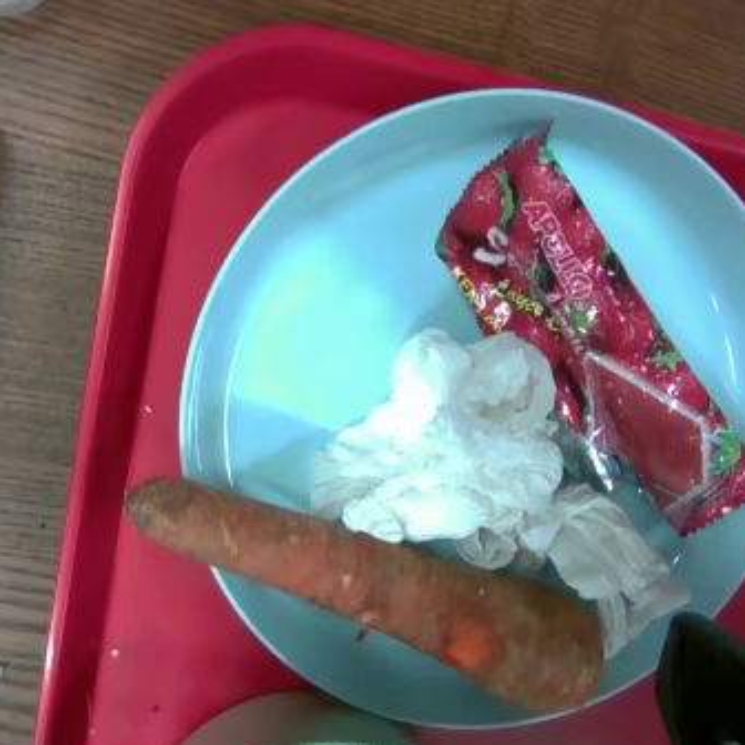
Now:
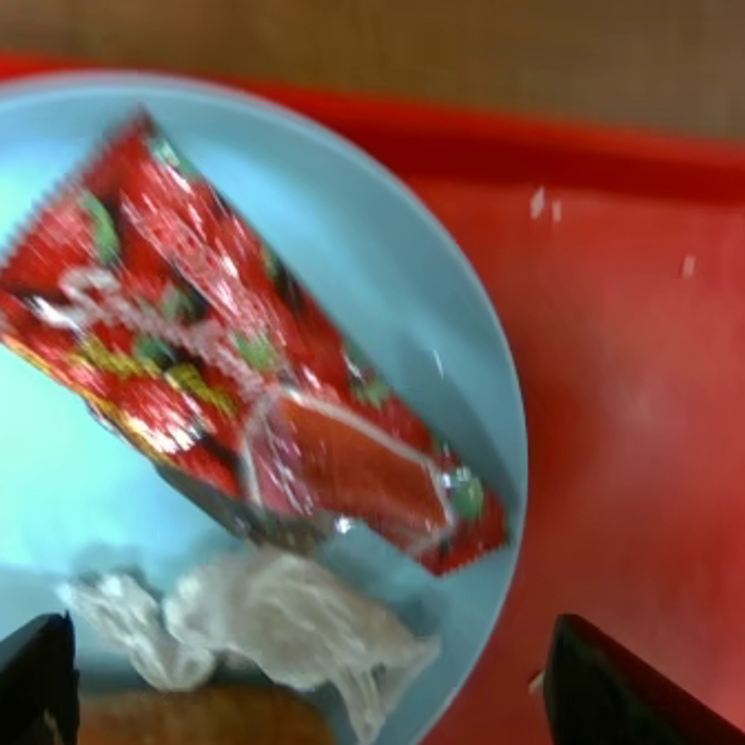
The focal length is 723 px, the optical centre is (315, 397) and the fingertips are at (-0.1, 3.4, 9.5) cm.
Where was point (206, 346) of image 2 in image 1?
[553, 308]
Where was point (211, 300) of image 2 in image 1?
[557, 275]
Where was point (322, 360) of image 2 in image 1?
[628, 333]
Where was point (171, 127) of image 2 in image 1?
[559, 137]
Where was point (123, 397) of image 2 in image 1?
[513, 328]
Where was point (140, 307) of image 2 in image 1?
[522, 267]
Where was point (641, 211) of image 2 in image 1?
out of view
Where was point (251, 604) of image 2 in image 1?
[564, 525]
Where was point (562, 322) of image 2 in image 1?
out of view
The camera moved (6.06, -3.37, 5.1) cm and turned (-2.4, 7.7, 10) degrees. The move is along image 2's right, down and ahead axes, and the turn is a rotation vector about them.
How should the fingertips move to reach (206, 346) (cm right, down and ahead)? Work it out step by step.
Match in image 1: (553, 308)
Lens distortion: small
Corrected for the turn = (553, 308) rotated by (2.4, -7.7, -10) degrees = (430, 250)
Shift in x = 430 - 206 = 224 px
Pixels from centre = 430 - 315 = 115 px
Depth = (focal length * move right - pixels from centre * move ahead) / shift = (723 * 6.06 - 115 * 5.1) / 224 = (4381.38 - 586.5) / 224 = 3794.88 / 224 = 16.9 cm
Right of the camera = (x - centre x) * depth / focal length = (206 - 315) * 16.9 / 723 = -2.5 cm
Down from the camera = (y - centre y) * depth / focal length = (346 - 397) * 16.9 / 723 = -1.2 cm
From the fingertips = (right, down, depth) - fingertips = (-2.5, -1.2, 16.9) - (-0.1, 3.4, 9.5) = (-2.4, -4.6, 7.4) cm
Between the fingers? no
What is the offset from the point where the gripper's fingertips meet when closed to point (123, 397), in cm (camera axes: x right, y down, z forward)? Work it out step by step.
Match in image 1: (513, 328)
Lens distortion: small
Corrected for the turn = (513, 328) rotated by (2.4, -7.7, -10) degrees = (396, 275)
Shift in x = 396 - 123 = 273 px
Pixels from centre = 396 - 315 = 81 px
Depth = (focal length * move right - pixels from centre * move ahead) / shift = (723 * 6.06 - 81 * 5.1) / 273 = (4381.38 - 413.1) / 273 = 3968.28 / 273 = 14.5 cm
Right of the camera = (x - centre x) * depth / focal length = (123 - 315) * 14.5 / 723 = -3.9 cm
Down from the camera = (y - centre y) * depth / focal length = (397 - 397) * 14.5 / 723 = 0.0 cm
From the fingertips = (right, down, depth) - fingertips = (-3.9, 0.0, 14.5) - (-0.1, 3.4, 9.5) = (-3.8, -3.4, 5.0) cm
Between the fingers? no
